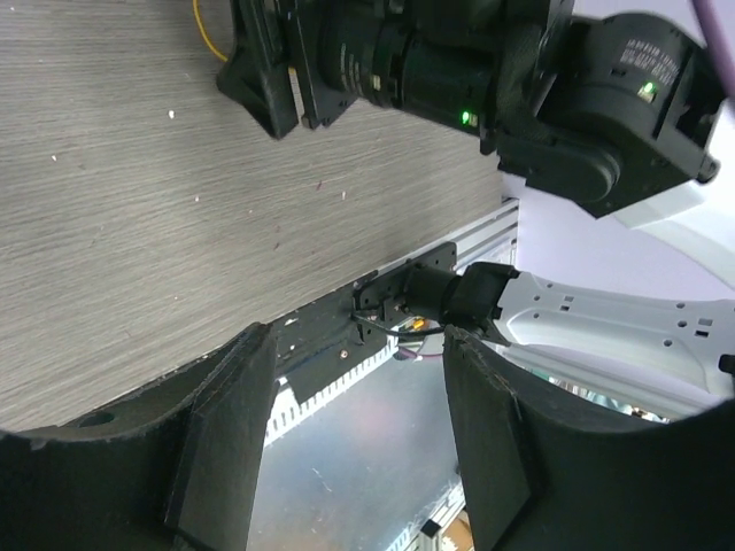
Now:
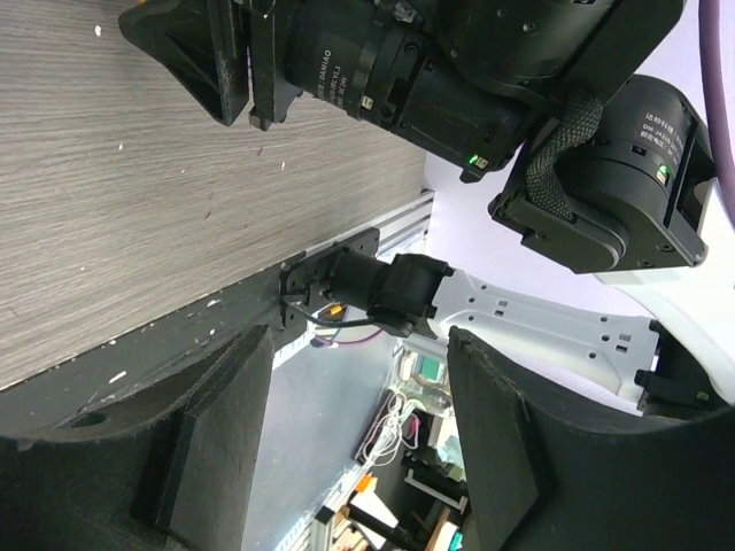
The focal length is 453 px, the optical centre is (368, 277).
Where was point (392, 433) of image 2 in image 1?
hidden
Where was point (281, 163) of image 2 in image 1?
[342, 193]
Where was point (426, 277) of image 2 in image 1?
[493, 281]
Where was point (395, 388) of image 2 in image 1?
hidden
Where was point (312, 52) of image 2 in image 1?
moved
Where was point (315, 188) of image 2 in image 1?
[379, 212]
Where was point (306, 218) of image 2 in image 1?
[373, 240]
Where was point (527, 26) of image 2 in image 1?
moved
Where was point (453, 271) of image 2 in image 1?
[518, 273]
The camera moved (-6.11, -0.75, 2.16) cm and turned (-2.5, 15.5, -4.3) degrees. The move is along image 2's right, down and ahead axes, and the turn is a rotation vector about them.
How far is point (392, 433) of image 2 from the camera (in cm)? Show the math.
Match in image 1: hidden, so can't triangulate
Estimated depth ~ 95.2 cm
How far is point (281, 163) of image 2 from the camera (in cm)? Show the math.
Match in image 1: (342, 193)
Lens distortion: small
Without the rotation = (342, 193) rotated by (2.5, -15.5, 4.3) degrees = (221, 161)
Disparity in x = 221 - 281 = -60 px
Pixels from centre = 221 - 368 = -147 px
Depth = (focal length * move right - pixels from centre * move ahead) / disparity = (453 * (-6.11) - (-147) * 2.16) / (-60) = (-2767.83 - (-317.52)) / (-60) = -2450.31 / (-60) = 40.8 cm
